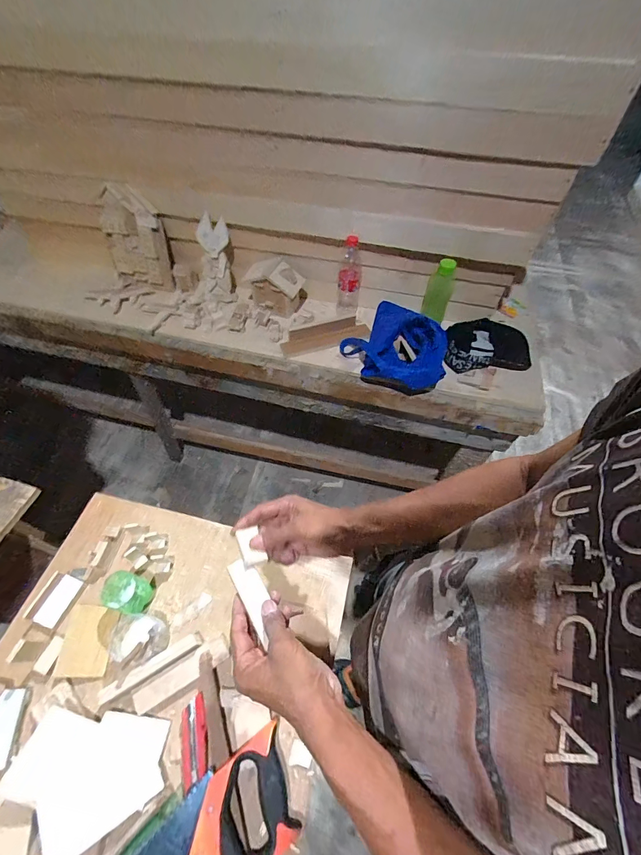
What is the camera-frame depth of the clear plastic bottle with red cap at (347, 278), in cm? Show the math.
Edge pixels: (350, 235), (348, 312)
Actual size parallel to the image plane ≈ 22.3 cm
Size in pixels = √((350 − 348)² + (312 − 235)²) = 77 px
Focal length ≈ 350 px
Distance from the camera = focal length × actual size / size in pixels = 350 × 22.3 / 77 = 101.4 cm
